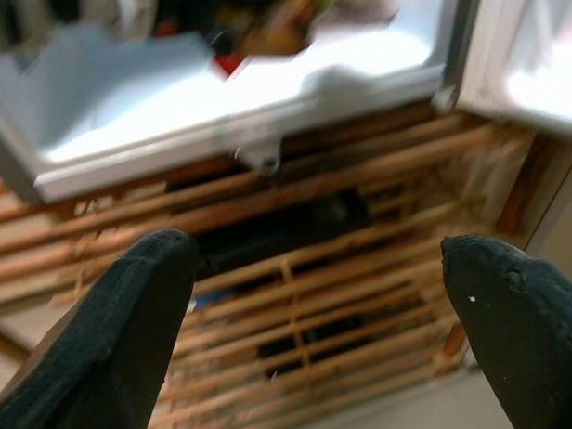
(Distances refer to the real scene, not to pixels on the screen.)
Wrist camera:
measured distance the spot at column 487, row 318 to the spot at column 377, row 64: 27.2 cm
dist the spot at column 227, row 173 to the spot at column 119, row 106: 10.5 cm
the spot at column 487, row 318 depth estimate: 8.1 cm
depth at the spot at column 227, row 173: 32.0 cm
